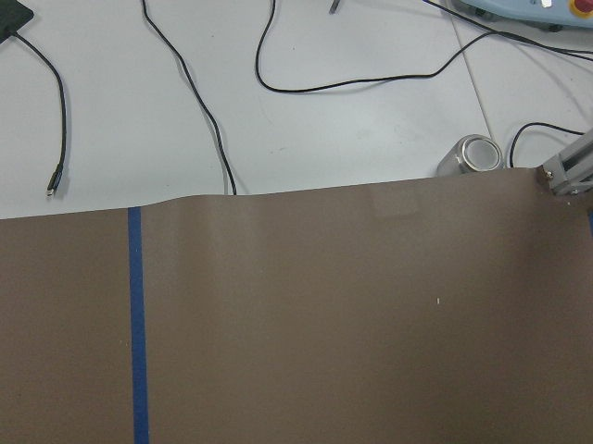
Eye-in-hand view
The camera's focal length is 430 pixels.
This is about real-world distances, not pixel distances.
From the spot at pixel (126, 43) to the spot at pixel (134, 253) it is 33 centimeters.
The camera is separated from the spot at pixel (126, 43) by 53 centimeters.
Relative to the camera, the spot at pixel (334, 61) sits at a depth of 56 centimeters.
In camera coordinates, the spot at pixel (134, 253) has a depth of 34 centimeters.
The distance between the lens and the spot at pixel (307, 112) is 53 centimeters.
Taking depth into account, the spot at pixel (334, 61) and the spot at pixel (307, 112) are 9 centimeters apart.
